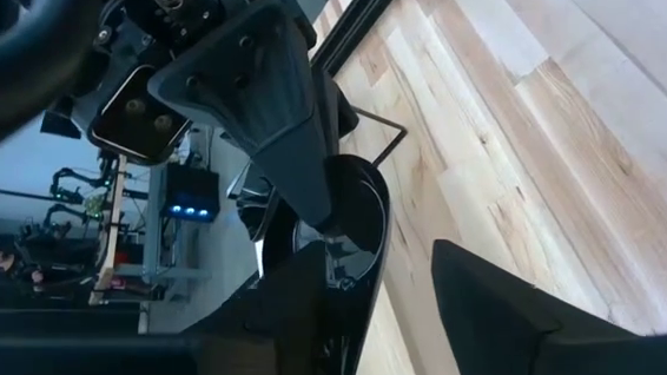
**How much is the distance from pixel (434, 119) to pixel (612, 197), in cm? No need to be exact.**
23 centimeters

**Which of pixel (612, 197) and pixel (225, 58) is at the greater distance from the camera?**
pixel (612, 197)

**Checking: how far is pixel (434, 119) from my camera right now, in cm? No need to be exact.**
50 centimeters

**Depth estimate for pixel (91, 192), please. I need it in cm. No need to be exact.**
362 centimeters

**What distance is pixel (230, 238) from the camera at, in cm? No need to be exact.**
321 centimeters

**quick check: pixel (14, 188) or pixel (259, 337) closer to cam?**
pixel (259, 337)

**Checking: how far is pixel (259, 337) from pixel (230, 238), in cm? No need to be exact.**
329 centimeters

